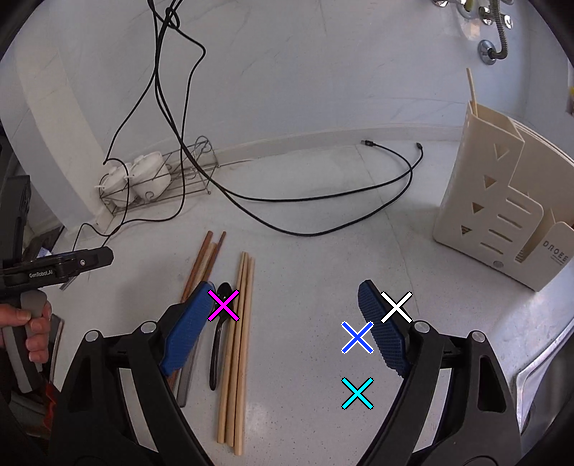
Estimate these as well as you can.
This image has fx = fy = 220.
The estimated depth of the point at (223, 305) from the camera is twenty-three centimetres.
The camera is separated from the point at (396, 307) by eight centimetres.
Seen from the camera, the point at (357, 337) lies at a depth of nineteen centimetres.
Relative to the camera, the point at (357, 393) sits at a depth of fifteen centimetres.
